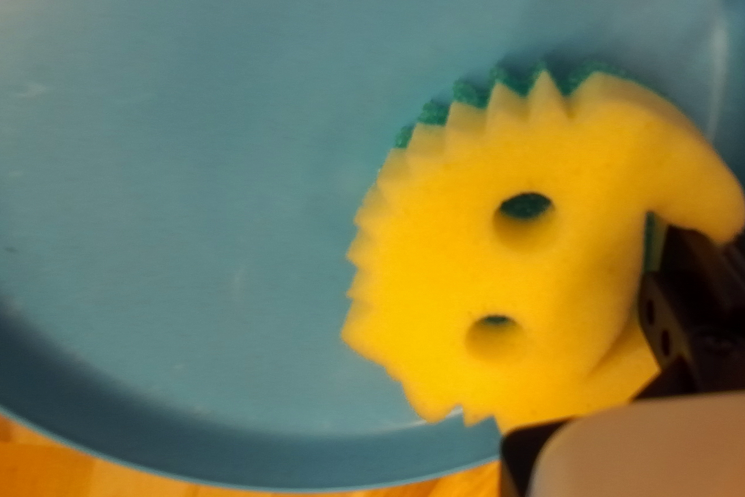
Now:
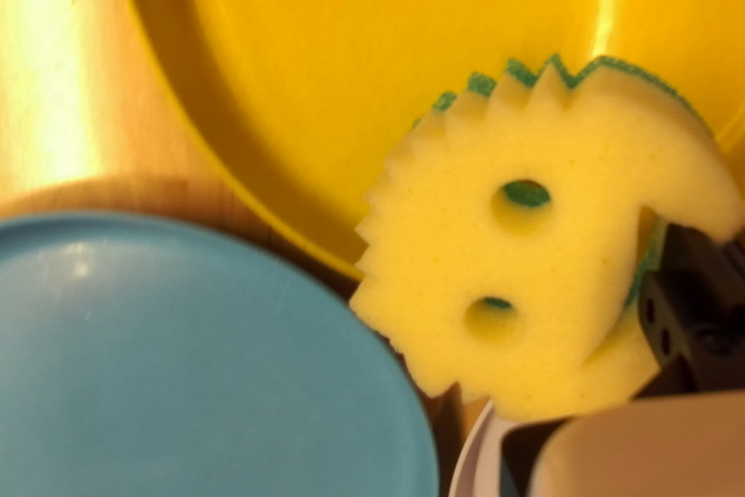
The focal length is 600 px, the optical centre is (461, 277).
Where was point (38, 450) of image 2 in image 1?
[164, 87]
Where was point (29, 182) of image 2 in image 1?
out of view
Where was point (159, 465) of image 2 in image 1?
[346, 172]
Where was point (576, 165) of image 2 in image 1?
moved
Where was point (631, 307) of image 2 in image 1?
moved
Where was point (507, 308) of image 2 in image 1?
moved
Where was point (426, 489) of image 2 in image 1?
hidden
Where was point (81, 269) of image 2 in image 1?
out of view
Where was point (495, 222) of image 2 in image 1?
moved
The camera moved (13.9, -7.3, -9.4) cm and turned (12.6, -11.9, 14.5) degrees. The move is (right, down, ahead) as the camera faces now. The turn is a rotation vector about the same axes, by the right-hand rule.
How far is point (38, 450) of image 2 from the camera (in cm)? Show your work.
In image 1: (164, 87)
Lens distortion: small
With the camera's turn undone = (164, 87) rotated by (-12.6, 11.9, -14.5) degrees = (295, 289)
Parallax in x = 295 − 38 = 257 px
Pixels from centre = 295 − 461 = -166 px
Depth = (focal length × move right − pixels from centre × move ahead) ÷ parallax = (600 × 13.9 − (-166) × (-9.4)) ÷ 257 = (8340 − 1560.4) ÷ 257 = 6779.6 ÷ 257 = 26.4 cm
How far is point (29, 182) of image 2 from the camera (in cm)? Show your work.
In image 1: out of view, so can't triangulate
Depth by eye ≈ 22.4 cm
